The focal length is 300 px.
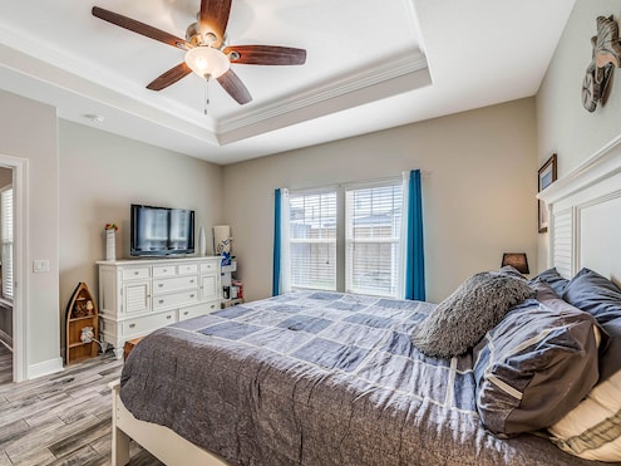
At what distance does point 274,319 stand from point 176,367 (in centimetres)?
74

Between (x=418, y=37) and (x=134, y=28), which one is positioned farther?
(x=418, y=37)

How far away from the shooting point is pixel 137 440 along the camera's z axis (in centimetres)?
148

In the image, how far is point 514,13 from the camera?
200 centimetres

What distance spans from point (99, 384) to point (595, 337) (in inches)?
128

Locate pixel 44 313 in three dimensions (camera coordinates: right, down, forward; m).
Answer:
(-2.58, 0.78, 2.62)

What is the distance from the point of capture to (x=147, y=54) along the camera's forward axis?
2456 millimetres

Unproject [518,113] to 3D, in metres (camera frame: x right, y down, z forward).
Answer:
(1.90, -1.09, 3.10)

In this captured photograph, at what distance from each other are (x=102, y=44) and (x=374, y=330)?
2.95 meters

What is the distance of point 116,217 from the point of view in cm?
348

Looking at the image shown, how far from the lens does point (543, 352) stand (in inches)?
34.1

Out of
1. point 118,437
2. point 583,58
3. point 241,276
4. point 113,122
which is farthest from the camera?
point 241,276

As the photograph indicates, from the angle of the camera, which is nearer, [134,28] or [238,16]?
[134,28]

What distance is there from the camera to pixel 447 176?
3.37 metres

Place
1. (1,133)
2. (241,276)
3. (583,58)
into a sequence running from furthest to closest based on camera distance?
(241,276) → (1,133) → (583,58)

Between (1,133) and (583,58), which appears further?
(1,133)

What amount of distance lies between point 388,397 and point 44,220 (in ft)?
10.9

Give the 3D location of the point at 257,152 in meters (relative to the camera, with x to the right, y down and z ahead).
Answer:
(-0.80, -1.14, 4.34)

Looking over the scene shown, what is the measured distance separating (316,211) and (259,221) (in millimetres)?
953

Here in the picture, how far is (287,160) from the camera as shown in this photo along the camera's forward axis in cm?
437

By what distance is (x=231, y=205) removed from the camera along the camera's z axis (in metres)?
4.86

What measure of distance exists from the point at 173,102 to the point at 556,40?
3301 mm

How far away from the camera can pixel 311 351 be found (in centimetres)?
145
